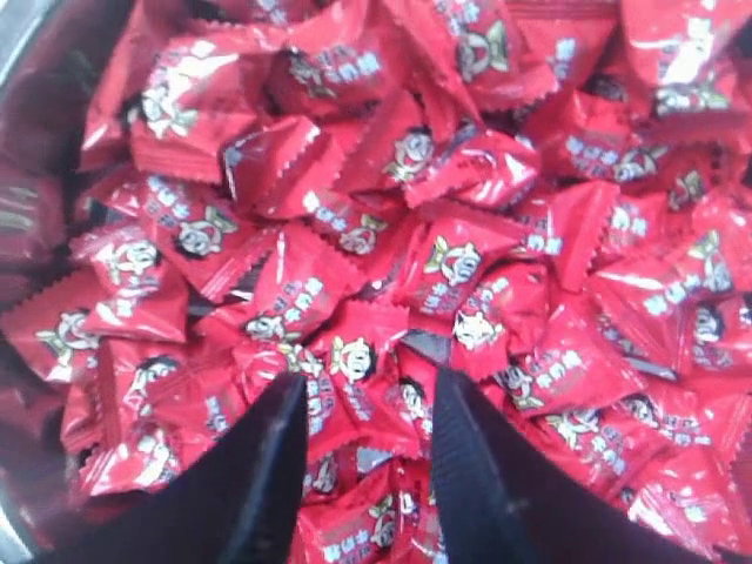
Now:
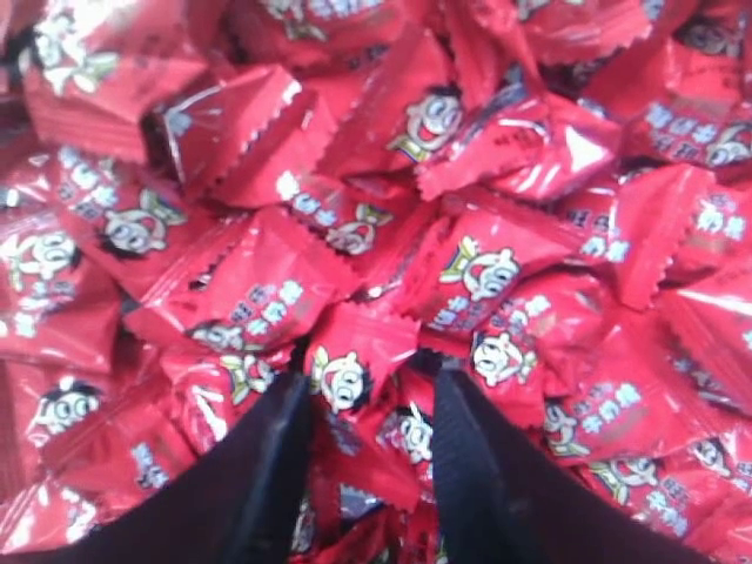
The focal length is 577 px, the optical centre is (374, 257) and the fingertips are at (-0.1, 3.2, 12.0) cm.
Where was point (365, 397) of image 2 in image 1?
[372, 369]
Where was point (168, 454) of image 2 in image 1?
[230, 408]
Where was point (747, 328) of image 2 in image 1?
[645, 297]
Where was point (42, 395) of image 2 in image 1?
[137, 366]
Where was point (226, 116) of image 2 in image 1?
[267, 152]
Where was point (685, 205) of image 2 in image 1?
[601, 210]
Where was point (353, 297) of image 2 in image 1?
[360, 292]
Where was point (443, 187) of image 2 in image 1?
[422, 198]
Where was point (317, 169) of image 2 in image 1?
[333, 188]
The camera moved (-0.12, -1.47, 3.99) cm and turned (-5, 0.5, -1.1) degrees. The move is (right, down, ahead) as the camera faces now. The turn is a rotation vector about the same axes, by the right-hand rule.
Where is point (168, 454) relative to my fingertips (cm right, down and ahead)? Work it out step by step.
Match in image 1: (230, 408)
Lens distortion: small
With the camera's turn undone = (230, 408) rotated by (5, -0.5, 1.1) degrees = (225, 353)
Disparity in y = 353 − 454 = -101 px
Pixels from centre = 353 − 257 = 96 px
Depth = (focal length × move down − pixels from centre × move ahead) / disparity = (577 × (-1.47) − 96 × 3.99) / (-101) = (-848.19 − 383.04) / (-101) = -1231.23 / (-101) = 12.2 cm
Right of the camera = (x − centre x) × depth / focal length = (168 − 374) × 12.2 / 577 = -4.4 cm
Down from the camera = (y − centre y) × depth / focal length = (454 − 257) × 12.2 / 577 = 4.2 cm
From the fingertips = (right, down, depth) − fingertips = (-4.4, 4.2, 12.2) − (-0.1, 3.2, 12.0) = (-4.3, 1.0, 0.2) cm
Is that point where the fingertips would close? maybe
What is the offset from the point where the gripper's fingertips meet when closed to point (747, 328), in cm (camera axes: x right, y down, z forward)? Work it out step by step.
Match in image 1: (645, 297)
Lens distortion: small
With the camera's turn undone = (645, 297) rotated by (5, -0.5, 1.1) degrees = (638, 252)
Disparity in x = 638 − 747 = -109 px
Pixels from centre = 638 − 374 = 264 px
Depth = (focal length × move right − pixels from centre × move ahead) / disparity = (577 × (-0.12) − 264 × 3.99) / (-109) = (-69.24 − 1053.36) / (-109) = -1122.6 / (-109) = 10.3 cm
Right of the camera = (x − centre x) × depth / focal length = (747 − 374) × 10.3 / 577 = 6.7 cm
Down from the camera = (y − centre y) × depth / focal length = (328 − 257) × 10.3 / 577 = 1.3 cm
From the fingertips = (right, down, depth) − fingertips = (6.7, 1.3, 10.3) − (-0.1, 3.2, 12.0) = (6.8, -1.9, -1.7) cm
Is that point where the fingertips would close? no
